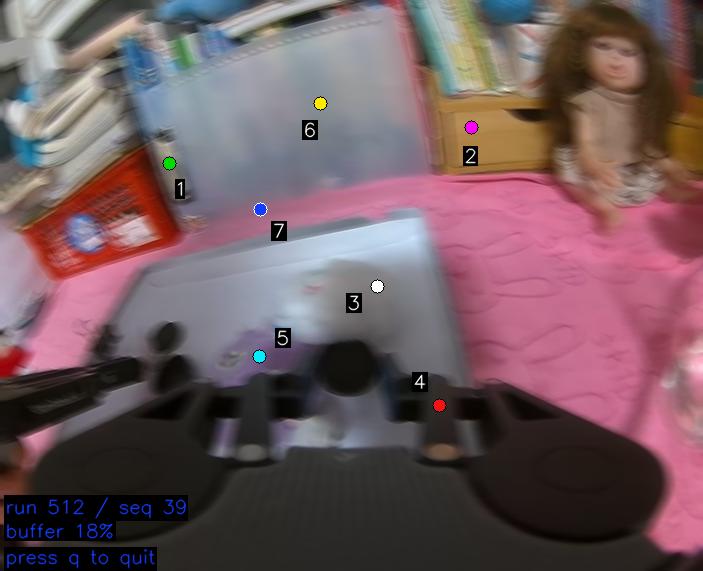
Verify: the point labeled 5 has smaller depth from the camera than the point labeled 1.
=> Yes
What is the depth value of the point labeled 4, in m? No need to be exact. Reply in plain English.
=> The camera is 0.08 metres from the point labeled 4.
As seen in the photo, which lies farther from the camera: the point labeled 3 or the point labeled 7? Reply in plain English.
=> It would be the point labeled 7.
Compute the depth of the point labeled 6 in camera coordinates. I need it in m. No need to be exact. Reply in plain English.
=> Maybe 0.32 metres.
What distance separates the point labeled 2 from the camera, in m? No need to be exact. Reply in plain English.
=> 0.33 metres or so.
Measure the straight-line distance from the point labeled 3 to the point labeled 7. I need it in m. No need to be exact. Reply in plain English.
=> About 0.24 metres.
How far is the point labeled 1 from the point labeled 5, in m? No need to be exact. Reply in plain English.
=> Straight line: 0.29 metres.
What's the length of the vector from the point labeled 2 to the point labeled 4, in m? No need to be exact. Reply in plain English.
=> It's about 0.35 metres.
